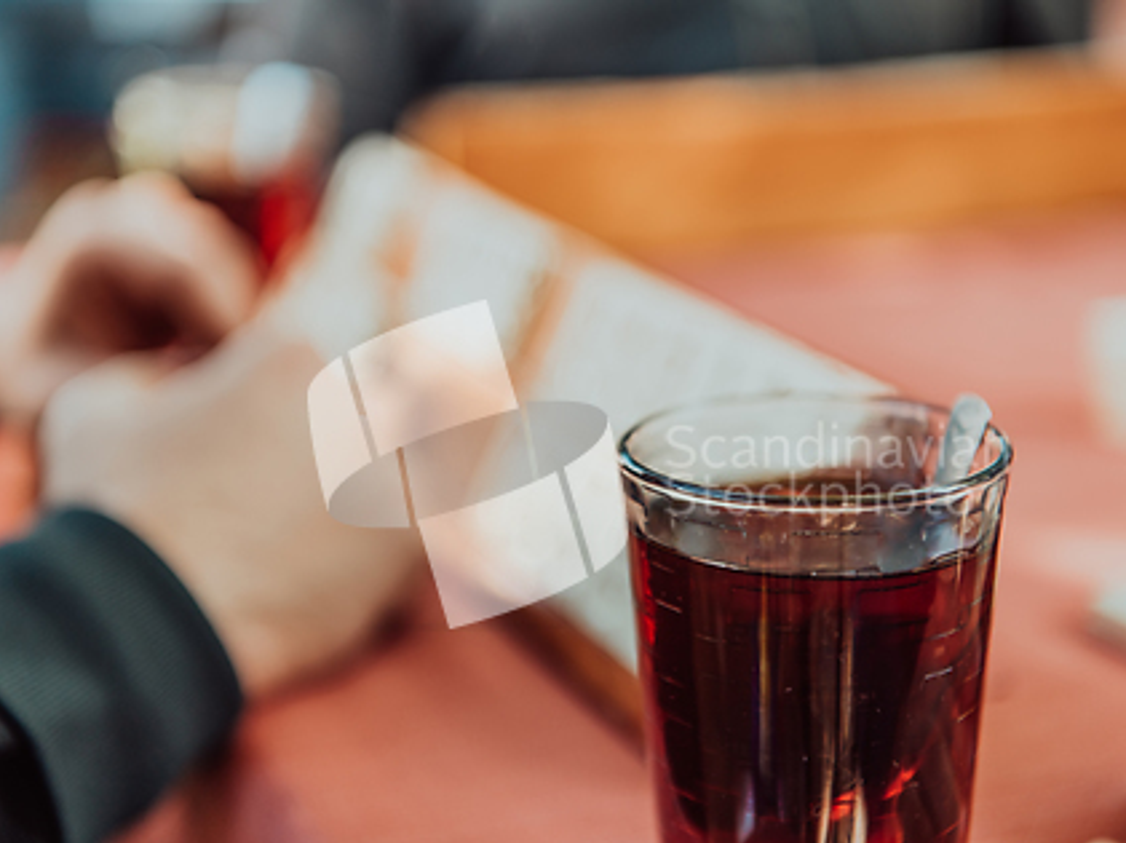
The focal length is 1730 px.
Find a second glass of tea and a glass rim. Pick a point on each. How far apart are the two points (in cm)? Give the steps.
Second glass of tea: at (809, 638), depth: about 25.6 cm
Glass rim: at (790, 501), depth: about 25.6 cm
Gap across the image: about 2.0 cm
Depth gap = 25.6 - 25.6 = 0.0 cm
Total distance = sqrt(gap across the image^2 + depth gap^2) = sqrt(2.0^2 + 0.0^2) = 2.0 cm
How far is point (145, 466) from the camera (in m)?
0.362
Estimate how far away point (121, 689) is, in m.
0.315
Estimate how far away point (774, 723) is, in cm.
25.9
